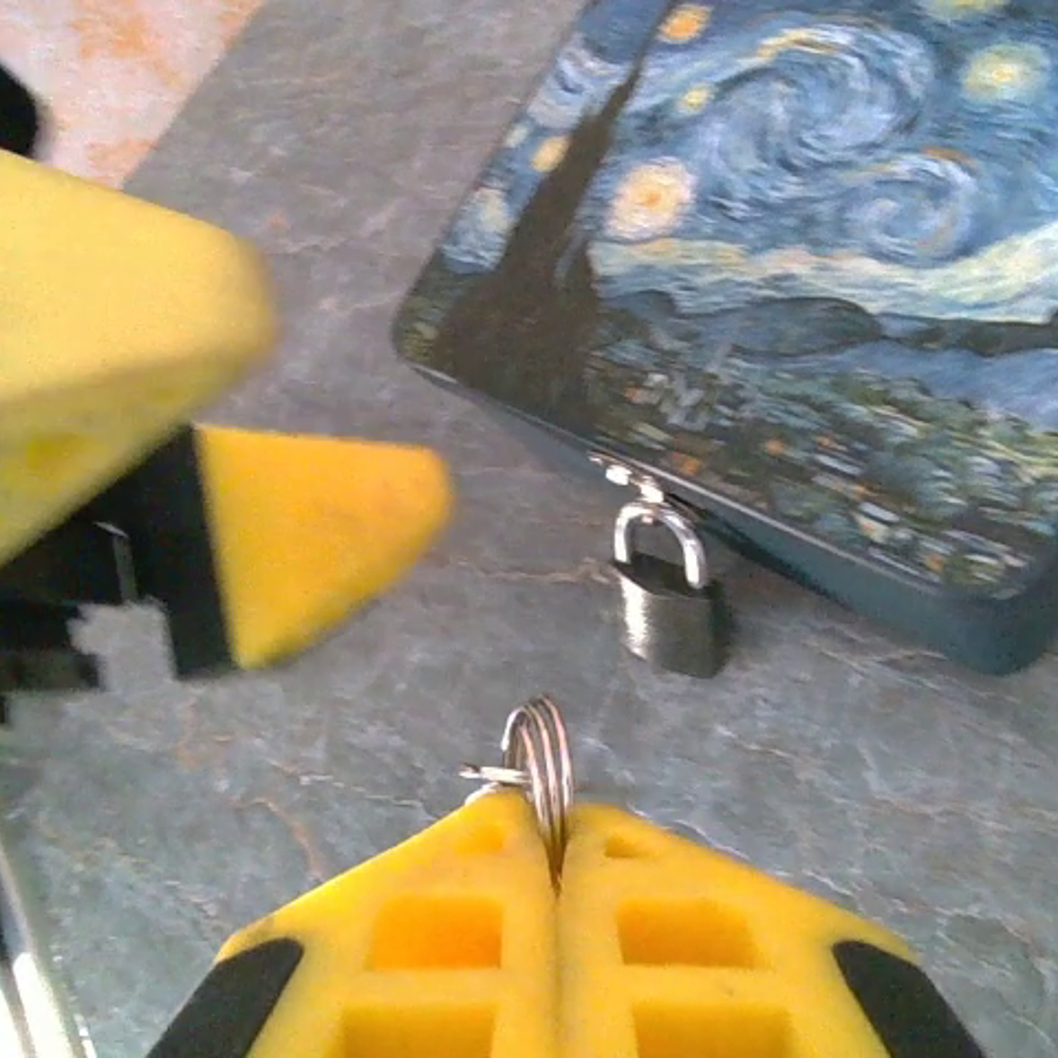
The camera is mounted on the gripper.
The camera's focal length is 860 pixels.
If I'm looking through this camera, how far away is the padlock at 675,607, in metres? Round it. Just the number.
0.22
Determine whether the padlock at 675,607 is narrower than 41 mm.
Yes
